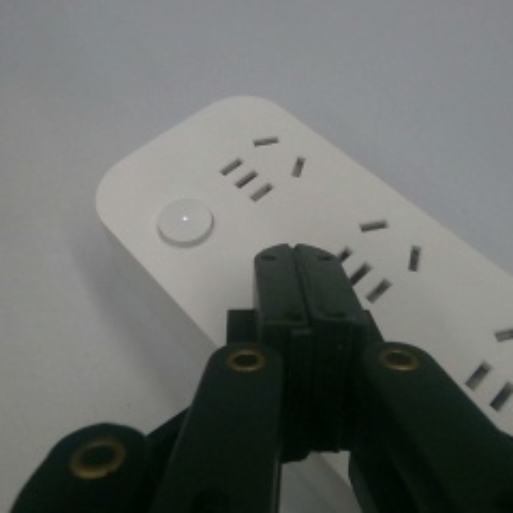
Grasp planning: width of the round button?
Answer:
Roughly 0.6 in
For the log: distance between the power strip at (387, 281) and the round button at (182, 225)?
Answer:
Roughly 2.2 in
please estimate depth for the power strip
Answer:
Roughly 4.6 in
the depth at the round button?
Answer:
Roughly 4.9 in
